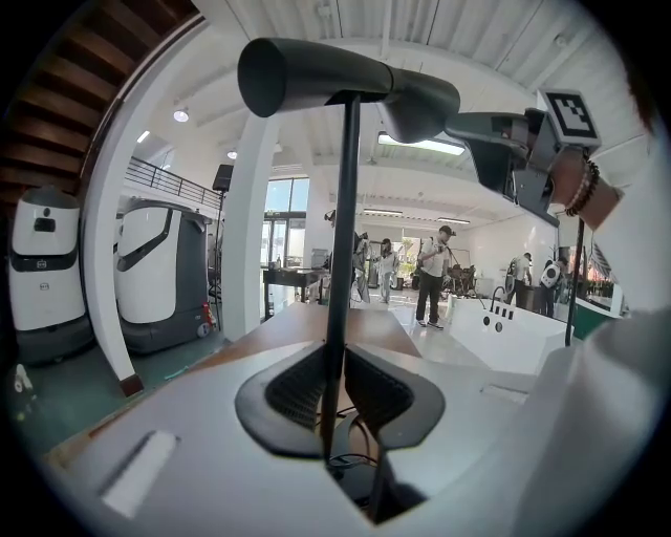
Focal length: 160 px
Which is further into the scene, the spot at pixel x=210, y=207 or the spot at pixel x=207, y=156?
spot at pixel x=210, y=207
Work out which of the point at x=342, y=261 and the spot at pixel x=411, y=185 is closer to the camera.
point at x=342, y=261
farther from camera: the spot at pixel x=318, y=252 or the spot at pixel x=375, y=342?
spot at pixel x=318, y=252
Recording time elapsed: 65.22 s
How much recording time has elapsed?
65.22 s
Guess how far the spot at pixel x=467, y=170 is from the lens. [m] Leave out the unit.
2.21
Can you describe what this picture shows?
A fisheye view from a gripper with dark jaws shows a dark, T-shaped object on a thin pole in a bright white hall, with people in the background and large white-and-black machines on the left.
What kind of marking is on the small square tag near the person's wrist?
A black-and-white blocky marker pattern
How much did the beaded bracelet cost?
The photo can't tell me what the bracelet cost.
